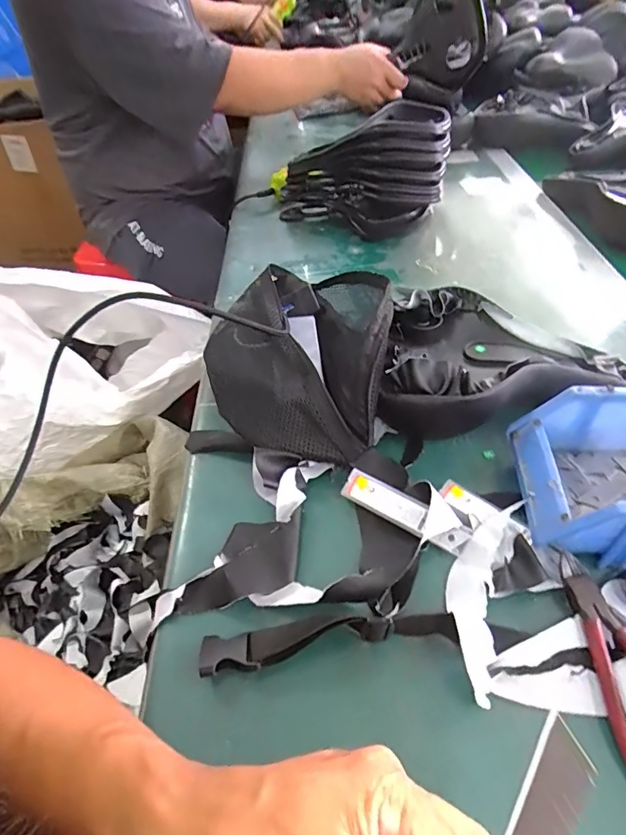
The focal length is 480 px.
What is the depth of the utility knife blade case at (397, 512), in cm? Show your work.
Edges: (346, 480), (464, 544)
Physical size ~ 10.7 cm
Apparent size = sqrt((464 - 346)**2 + (544 - 480)**2) = 134 px
Distance from the camera = focal length * physical size / apparent size = 480 * 10.7 / 134 = 38.3 cm
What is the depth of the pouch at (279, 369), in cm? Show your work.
Edges: (346, 273), (346, 467)
Physical size ~ 19.8 cm
Apparent size = 467 - 273 = 194 px
Distance from the camera = focal length * physical size / apparent size = 480 * 19.8 / 194 = 49.0 cm
